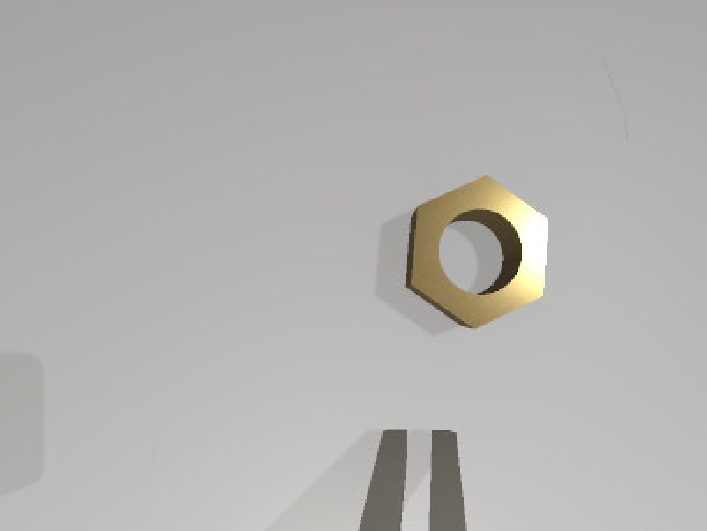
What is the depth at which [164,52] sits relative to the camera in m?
0.169

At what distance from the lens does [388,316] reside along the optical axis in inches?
6.35

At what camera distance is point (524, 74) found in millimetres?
166

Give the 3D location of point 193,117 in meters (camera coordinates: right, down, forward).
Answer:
(-0.047, -0.045, 0.167)

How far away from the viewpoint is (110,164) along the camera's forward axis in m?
0.167

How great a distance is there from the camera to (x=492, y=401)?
0.520 ft

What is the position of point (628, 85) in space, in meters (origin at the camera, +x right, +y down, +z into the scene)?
(0.095, -0.062, 0.165)

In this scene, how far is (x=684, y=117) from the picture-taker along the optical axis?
0.163 metres

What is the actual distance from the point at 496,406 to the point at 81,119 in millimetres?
155

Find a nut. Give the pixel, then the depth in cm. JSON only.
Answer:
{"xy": [513, 242], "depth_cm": 14.8}

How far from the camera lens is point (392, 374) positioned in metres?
0.160

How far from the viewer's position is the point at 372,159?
6.49 inches
